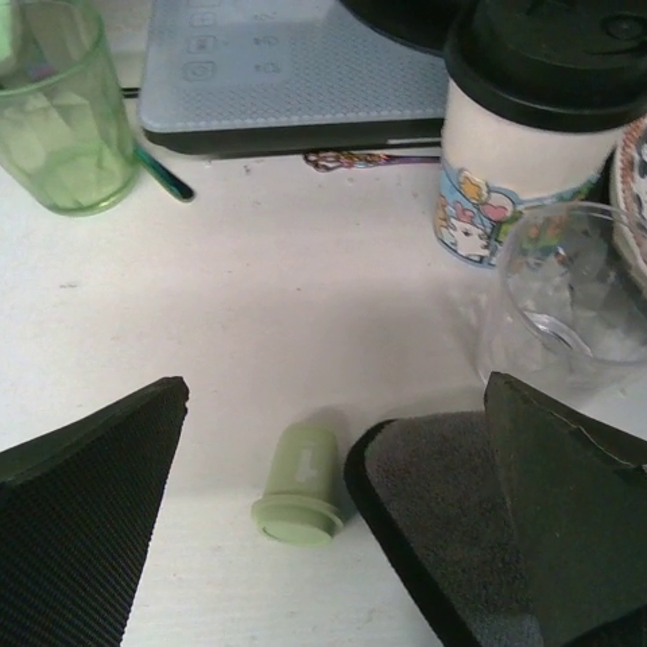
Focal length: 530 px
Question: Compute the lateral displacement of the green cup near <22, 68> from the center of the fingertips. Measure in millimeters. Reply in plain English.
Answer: Measured sideways from the fingers, the position of the green cup near <22, 68> is 167 millimeters left.

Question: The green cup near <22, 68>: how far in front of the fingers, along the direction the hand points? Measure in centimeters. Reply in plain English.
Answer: Depth-wise, along the approach, the green cup near <22, 68> lies in front of the fingers by 21.2 centimeters.

